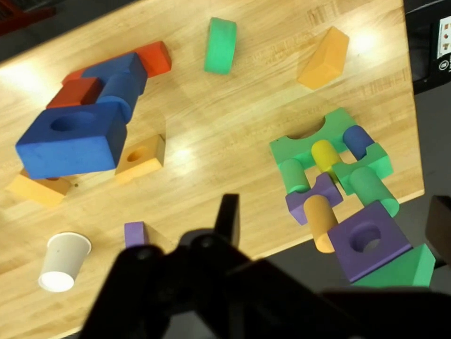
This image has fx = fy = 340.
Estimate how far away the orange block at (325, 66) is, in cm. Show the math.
Actual span ≈ 10.1 cm
Endpoints: (311, 88), (346, 35)
Span in the image = sqrt((346 - 311)^2 + (88 - 35)^2) = 64 px
Depth = focal length * actual span / span in the image = 340 * 10.1 / 64 = 53.7 cm
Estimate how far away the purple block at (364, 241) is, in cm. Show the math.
Actual span ≈ 7.4 cm
Endpoints: (338, 258), (395, 223)
Span in the image = sqrt((395 - 338)^2 + (258 - 223)^2) = 67 px
Depth = focal length * actual span / span in the image = 340 * 7.4 / 67 = 37.6 cm
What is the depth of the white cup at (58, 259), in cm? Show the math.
Actual span ≈ 6.8 cm
Endpoints: (46, 253), (79, 270)
Span in the image = sqrt((79 - 46)^2 + (270 - 253)^2) = 37 px
Depth = focal length * actual span / span in the image = 340 * 6.8 / 37 = 62.5 cm
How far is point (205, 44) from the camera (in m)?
0.531
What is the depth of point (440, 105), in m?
1.883
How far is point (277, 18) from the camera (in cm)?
53.1
